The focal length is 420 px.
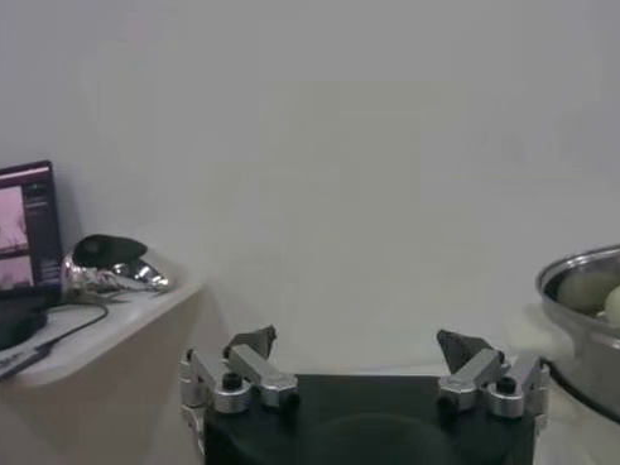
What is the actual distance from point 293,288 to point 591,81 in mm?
594

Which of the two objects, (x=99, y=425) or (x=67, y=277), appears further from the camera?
(x=99, y=425)

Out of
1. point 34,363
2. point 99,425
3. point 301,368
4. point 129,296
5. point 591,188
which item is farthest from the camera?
point 99,425

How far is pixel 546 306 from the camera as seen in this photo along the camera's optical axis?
34.1 centimetres

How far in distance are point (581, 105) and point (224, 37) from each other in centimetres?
60.3

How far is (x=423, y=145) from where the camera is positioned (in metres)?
0.68

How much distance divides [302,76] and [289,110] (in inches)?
2.40

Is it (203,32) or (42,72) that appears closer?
(203,32)

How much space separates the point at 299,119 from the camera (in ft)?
2.38

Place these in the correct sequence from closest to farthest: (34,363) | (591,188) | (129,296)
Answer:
1. (34,363)
2. (591,188)
3. (129,296)

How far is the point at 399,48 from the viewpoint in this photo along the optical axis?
67.1cm

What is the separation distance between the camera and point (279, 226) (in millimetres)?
756

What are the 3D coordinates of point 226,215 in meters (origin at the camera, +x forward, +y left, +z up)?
(0.776, 0.151, 0.031)

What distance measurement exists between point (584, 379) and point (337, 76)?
57.4 cm

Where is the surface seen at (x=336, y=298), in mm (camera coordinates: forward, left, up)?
(750, -49, -119)

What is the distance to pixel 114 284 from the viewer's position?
73.8cm

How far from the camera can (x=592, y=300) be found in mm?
422

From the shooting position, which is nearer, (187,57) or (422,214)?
(422,214)

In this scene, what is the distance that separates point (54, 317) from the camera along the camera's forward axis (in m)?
0.68

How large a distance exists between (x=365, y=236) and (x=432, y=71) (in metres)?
0.29

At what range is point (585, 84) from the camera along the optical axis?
0.61 meters

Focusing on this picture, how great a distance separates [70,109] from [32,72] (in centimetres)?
10.5

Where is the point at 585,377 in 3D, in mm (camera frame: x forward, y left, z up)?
(293, -206, -108)
